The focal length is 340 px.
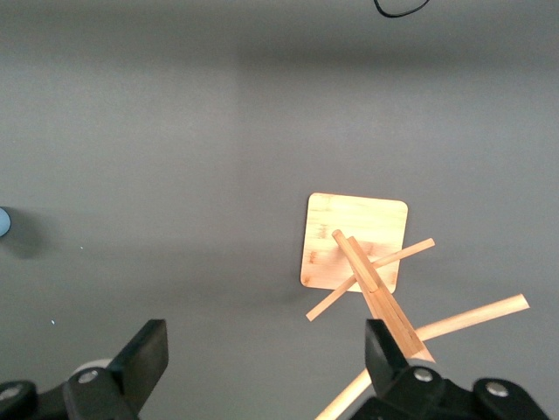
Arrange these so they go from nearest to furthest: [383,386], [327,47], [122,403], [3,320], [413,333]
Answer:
[122,403]
[383,386]
[413,333]
[327,47]
[3,320]

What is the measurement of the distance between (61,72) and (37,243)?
11.73 inches

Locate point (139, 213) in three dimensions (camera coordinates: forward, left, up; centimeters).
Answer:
(57.8, 24.5, -0.4)

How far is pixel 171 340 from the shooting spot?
24.12 inches

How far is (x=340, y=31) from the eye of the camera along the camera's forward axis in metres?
0.52

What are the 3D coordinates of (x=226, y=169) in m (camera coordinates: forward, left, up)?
(0.560, 0.092, 0.069)

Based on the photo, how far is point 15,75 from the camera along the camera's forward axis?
0.55 m

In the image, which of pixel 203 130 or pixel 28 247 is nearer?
pixel 203 130

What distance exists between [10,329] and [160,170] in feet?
1.38

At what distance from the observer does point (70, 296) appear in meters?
0.61

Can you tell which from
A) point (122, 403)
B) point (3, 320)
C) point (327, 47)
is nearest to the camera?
point (122, 403)

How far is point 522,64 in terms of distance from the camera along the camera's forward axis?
20.30 inches

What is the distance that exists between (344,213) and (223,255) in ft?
0.71

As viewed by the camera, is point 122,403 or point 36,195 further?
point 36,195

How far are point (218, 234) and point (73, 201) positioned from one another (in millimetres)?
258

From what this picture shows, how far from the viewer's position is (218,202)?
0.57 m

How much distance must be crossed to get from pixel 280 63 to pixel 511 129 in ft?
1.25

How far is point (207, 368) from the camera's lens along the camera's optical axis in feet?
2.03

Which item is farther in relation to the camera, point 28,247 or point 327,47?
point 28,247

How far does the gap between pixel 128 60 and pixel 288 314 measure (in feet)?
1.64

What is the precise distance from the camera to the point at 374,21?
515 millimetres

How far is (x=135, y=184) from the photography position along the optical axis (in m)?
0.57

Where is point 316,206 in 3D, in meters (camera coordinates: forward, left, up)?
(0.551, -0.056, 0.009)
